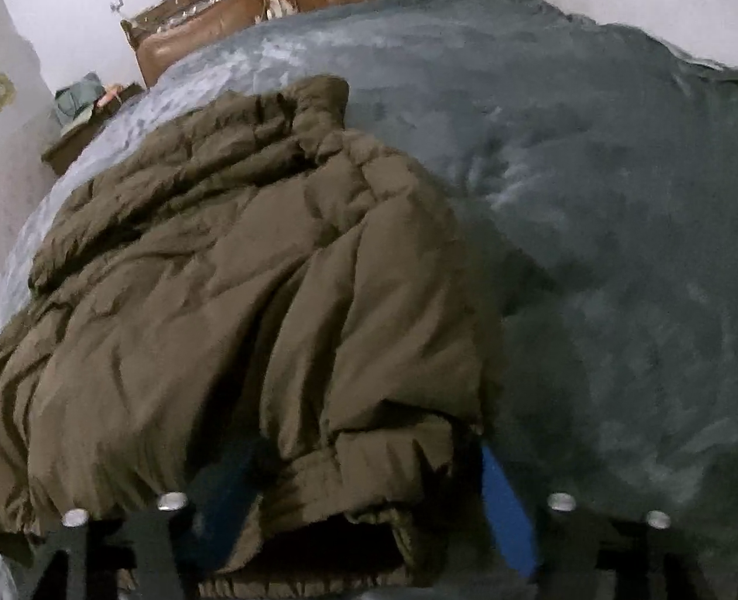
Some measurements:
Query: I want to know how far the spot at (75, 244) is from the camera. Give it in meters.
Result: 0.305 meters
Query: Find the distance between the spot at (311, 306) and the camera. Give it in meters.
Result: 0.123 meters
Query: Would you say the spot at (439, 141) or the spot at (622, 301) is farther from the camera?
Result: the spot at (439, 141)
